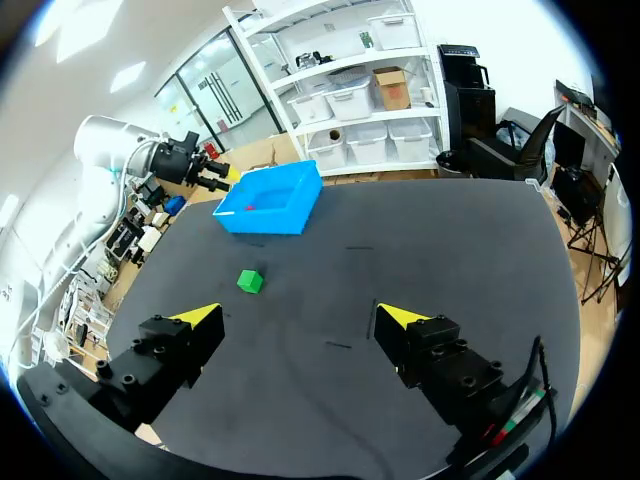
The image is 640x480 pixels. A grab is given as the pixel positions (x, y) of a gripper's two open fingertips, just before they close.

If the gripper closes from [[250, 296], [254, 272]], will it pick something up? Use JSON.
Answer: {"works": true}

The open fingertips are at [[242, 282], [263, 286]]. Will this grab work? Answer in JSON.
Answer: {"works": true}

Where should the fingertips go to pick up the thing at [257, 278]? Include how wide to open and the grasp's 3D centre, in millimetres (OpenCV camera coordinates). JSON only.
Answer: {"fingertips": [[248, 301], [259, 267]], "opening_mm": 72, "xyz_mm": [-97, 91, 365]}

